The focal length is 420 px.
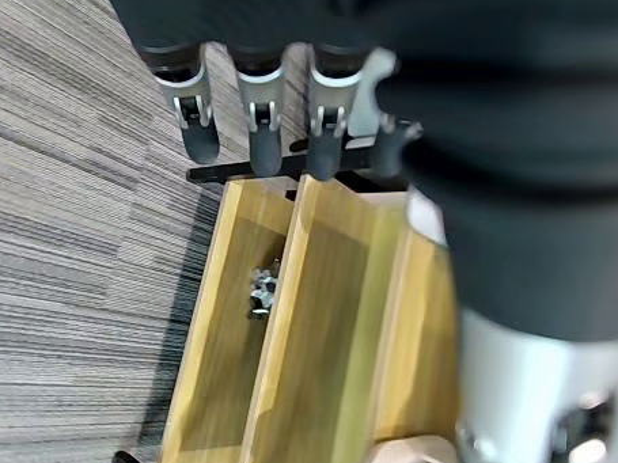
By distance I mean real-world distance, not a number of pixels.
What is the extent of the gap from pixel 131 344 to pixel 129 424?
14.0 cm

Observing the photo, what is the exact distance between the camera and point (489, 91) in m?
0.053

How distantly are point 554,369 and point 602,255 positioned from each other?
0.081ft

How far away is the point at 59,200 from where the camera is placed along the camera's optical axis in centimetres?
63.8

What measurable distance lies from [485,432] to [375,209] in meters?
0.678

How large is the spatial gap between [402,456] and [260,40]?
521mm

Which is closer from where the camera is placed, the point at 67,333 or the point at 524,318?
the point at 524,318

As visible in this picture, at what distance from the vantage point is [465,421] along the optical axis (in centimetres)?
10.0

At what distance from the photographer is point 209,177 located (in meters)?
0.789

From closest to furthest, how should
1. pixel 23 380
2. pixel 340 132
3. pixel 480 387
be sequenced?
pixel 480 387 < pixel 340 132 < pixel 23 380

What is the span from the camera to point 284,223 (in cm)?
82.5

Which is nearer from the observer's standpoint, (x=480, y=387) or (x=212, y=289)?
(x=480, y=387)

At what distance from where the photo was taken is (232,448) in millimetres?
758

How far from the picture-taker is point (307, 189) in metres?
0.642

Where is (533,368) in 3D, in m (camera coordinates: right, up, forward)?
(0.041, -0.025, 0.075)

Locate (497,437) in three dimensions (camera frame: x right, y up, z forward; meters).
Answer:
(0.040, -0.044, 0.088)

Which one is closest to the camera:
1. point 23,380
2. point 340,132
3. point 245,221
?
point 340,132

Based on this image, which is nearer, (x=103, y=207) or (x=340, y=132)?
(x=340, y=132)

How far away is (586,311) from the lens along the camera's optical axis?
0.216 feet

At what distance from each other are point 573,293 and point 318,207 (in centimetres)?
59.2

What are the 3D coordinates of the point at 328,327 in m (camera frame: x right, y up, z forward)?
(0.031, -0.157, 0.678)

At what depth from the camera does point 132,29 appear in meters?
0.080

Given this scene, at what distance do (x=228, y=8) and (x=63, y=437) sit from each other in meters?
0.774
